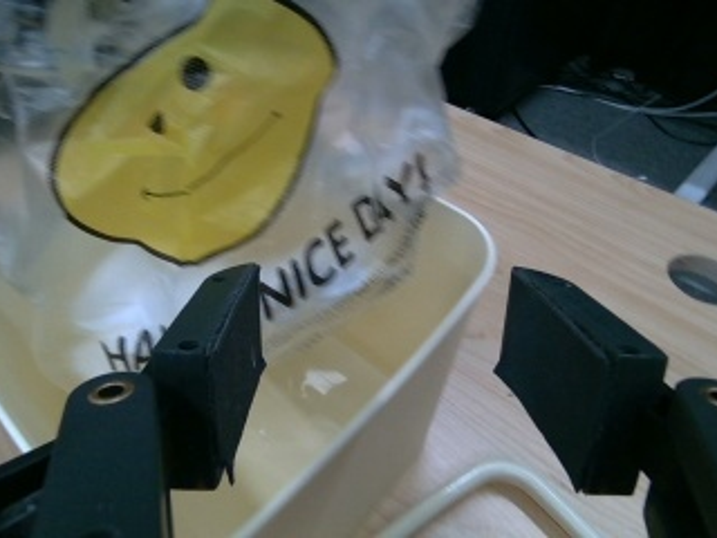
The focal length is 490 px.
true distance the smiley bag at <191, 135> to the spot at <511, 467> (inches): 9
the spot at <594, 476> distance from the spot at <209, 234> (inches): 5
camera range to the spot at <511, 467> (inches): 10
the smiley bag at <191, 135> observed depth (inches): 6
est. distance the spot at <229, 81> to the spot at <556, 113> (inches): 72
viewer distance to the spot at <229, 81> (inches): 5
